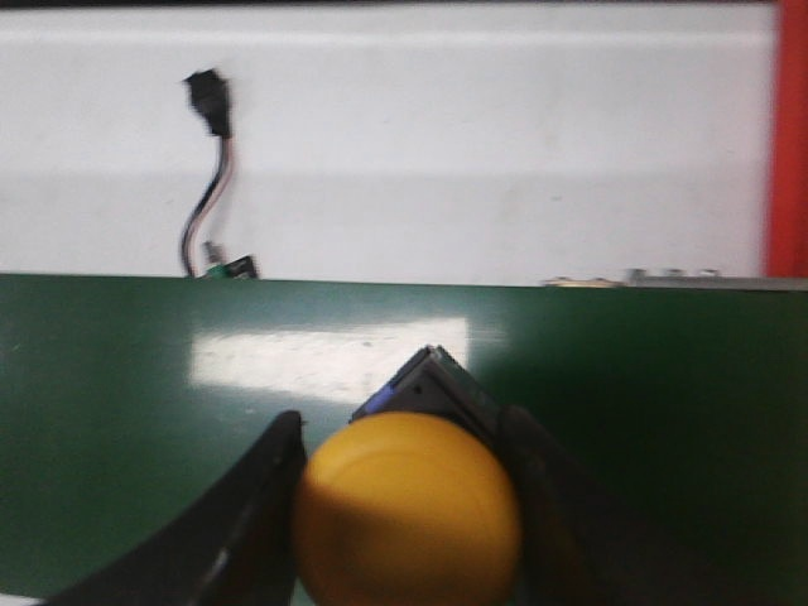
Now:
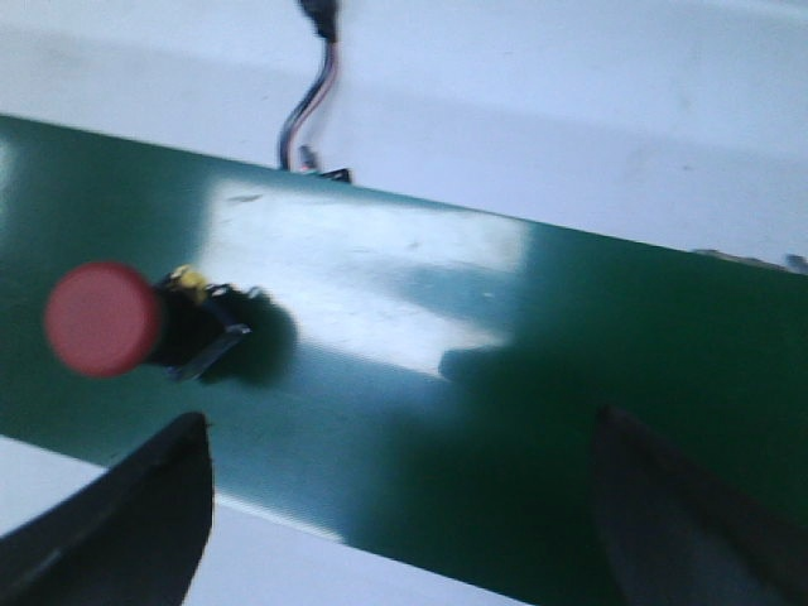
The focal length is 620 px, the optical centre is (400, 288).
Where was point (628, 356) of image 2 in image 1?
[505, 390]
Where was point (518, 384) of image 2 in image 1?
hidden
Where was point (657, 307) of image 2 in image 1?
[522, 341]
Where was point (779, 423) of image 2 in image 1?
[648, 428]
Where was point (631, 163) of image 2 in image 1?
[505, 203]
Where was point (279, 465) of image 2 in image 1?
hidden
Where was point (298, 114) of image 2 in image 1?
[195, 216]
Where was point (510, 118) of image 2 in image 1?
[391, 181]
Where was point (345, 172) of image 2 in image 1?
[248, 259]
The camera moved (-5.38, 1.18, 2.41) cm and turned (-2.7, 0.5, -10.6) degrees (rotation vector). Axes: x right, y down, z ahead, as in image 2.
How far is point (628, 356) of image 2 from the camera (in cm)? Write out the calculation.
Match in image 1: (505, 390)
Lens distortion: small
With the camera's turn undone = (505, 390) rotated by (2.7, -0.5, 10.6) degrees = (481, 377)
Disparity in x = 481 − 628 = -147 px
Pixels from centre = 481 − 400 = 81 px
Depth = (focal length × move right − pixels from centre × move ahead) / disparity = (620 × (-5.38) − 81 × 2.41) / (-147) = (-3335.6 − 195.21) / (-147) = -3530.81 / (-147) = 24.0 cm
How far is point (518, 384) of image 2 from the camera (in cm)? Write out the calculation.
Match in image 1: hidden, so can't triangulate
Depth ≈ 24.8 cm
